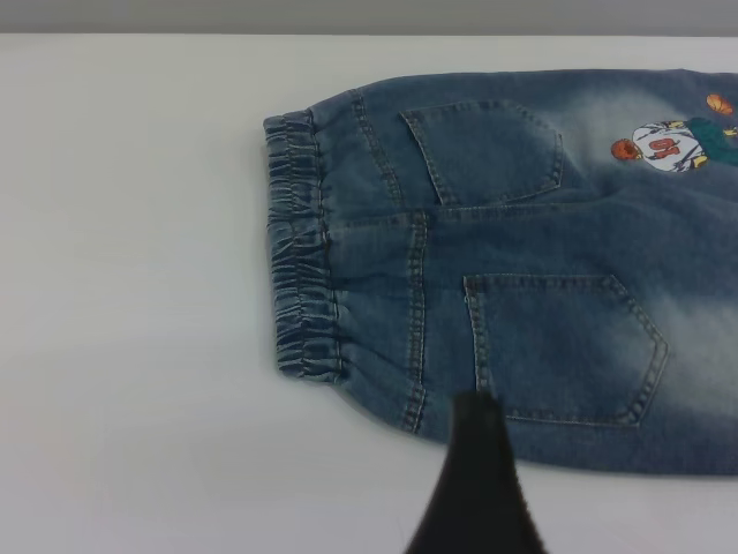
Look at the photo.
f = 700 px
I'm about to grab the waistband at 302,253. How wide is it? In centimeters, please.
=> 4.1 centimeters
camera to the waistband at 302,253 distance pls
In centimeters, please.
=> 52.2 centimeters
